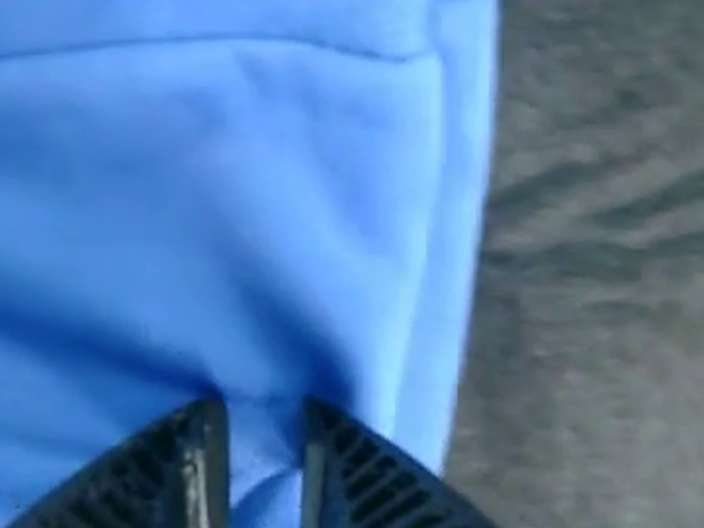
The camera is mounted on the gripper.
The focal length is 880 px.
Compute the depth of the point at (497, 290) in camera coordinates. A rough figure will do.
11 centimeters.
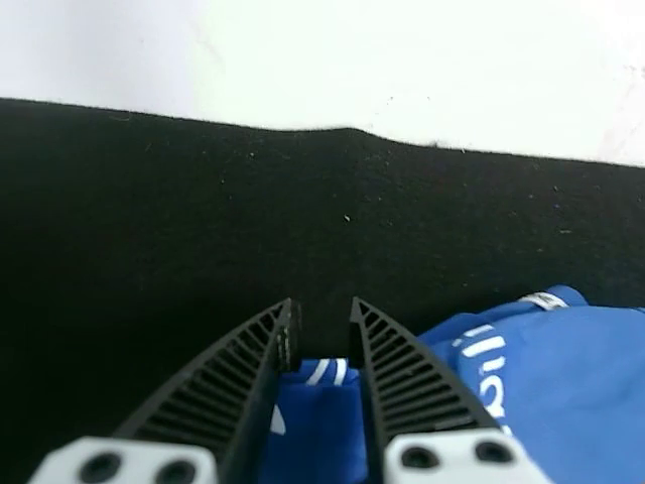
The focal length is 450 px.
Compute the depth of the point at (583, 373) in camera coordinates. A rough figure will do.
15 centimeters.
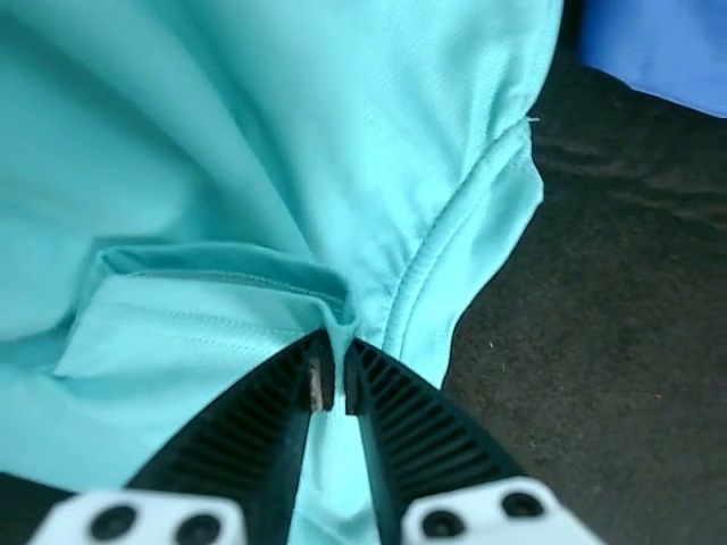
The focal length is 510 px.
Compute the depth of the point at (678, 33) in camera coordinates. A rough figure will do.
15 centimeters.
